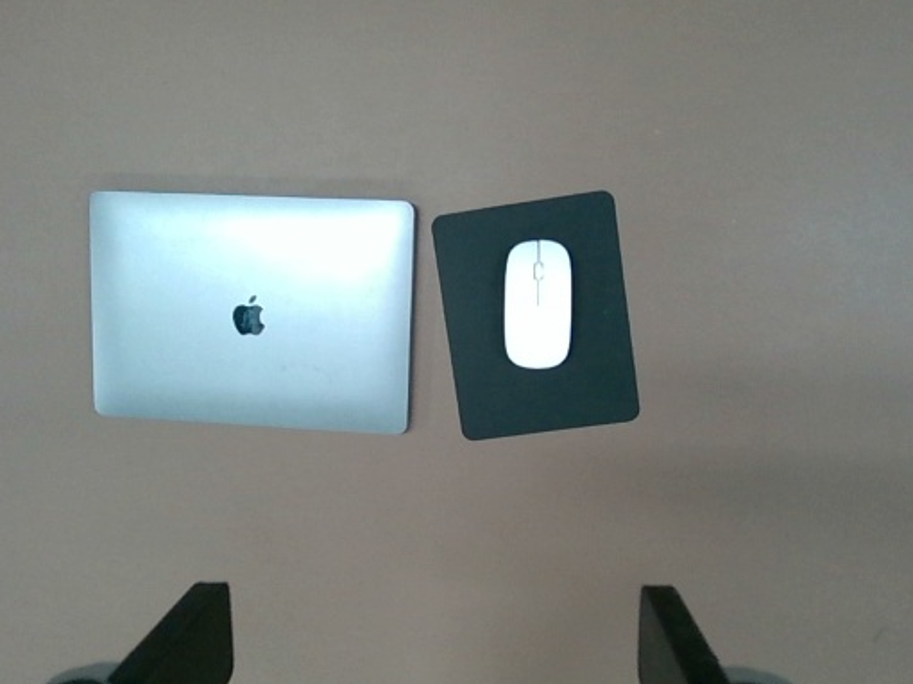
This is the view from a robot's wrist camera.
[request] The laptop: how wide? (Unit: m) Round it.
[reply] Probably around 0.21 metres.
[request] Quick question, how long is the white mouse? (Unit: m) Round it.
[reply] Approximately 0.11 metres.
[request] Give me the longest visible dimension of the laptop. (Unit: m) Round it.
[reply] close to 0.30 metres
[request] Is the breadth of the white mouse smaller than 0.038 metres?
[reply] no
